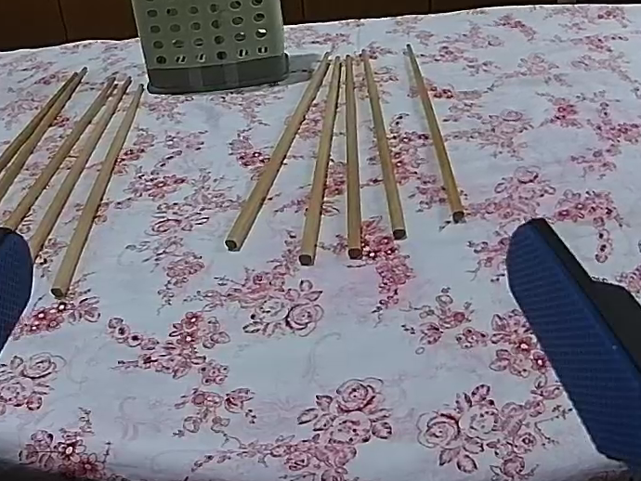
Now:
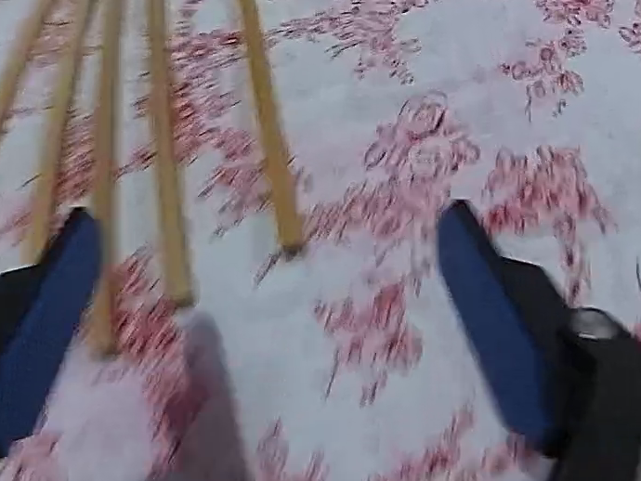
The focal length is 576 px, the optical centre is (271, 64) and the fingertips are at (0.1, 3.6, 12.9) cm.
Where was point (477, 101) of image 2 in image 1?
[556, 171]
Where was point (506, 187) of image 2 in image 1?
[568, 204]
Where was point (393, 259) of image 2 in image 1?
[508, 228]
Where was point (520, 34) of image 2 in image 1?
[584, 145]
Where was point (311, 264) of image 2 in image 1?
[467, 225]
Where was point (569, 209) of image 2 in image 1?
[601, 215]
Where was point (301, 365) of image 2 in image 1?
[461, 265]
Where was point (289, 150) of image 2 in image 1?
[456, 183]
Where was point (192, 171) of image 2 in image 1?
[404, 187]
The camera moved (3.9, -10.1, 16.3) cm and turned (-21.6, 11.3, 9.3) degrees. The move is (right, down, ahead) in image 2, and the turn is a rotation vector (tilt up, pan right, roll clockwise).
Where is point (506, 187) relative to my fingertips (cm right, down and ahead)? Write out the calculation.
Same point in image 1: (568, 204)
Lens distortion: large, but it mostly cancels out here
Without the rotation = (568, 204) rotated by (21.6, -11.3, -9.3) degrees = (434, -55)
Parallax in y = -55 − 187 = -242 px
Pixels from centre = -55 − 64 = -119 px
Depth = (focal length × move down − pixels from centre × move ahead) / parallax = (576 × (-10.1) − (-119) × 16.3) / (-242) = (-5817.6 − (-1939.7)) / (-242) = -3877.9 / (-242) = 16.0 cm
Right of the camera ≈ 7.1 cm
Down from the camera ≈ 3.7 cm
From the fingertips = (right, down, depth) − fingertips = (7.1, 3.7, 16.0) − (0.1, 3.6, 12.9) = (7.0, 0.1, 3.1) cm
Between the fingers? no
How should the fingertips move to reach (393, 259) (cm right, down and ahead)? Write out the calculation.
Same point in image 1: (508, 228)
Lens distortion: large, but it mostly cancels out here
Without the rotation = (508, 228) rotated by (21.6, -11.3, -9.3) degrees = (383, -25)
Parallax in y = -25 − 259 = -284 px
Pixels from centre = -25 − 64 = -89 px
Depth = (focal length × move down − pixels from centre × move ahead) / parallax = (576 × (-10.1) − (-89) × 16.3) / (-284) = (-5817.6 − (-1450.7)) / (-284) = -4366.9 / (-284) = 15.4 cm
Right of the camera ≈ 3.4 cm
Down from the camera ≈ 5.5 cm
From the fingertips = (right, down, depth) − fingertips = (3.4, 5.5, 15.4) − (0.1, 3.6, 12.9) = (3.3, 1.9, 2.5) cm
Between the fingers? no
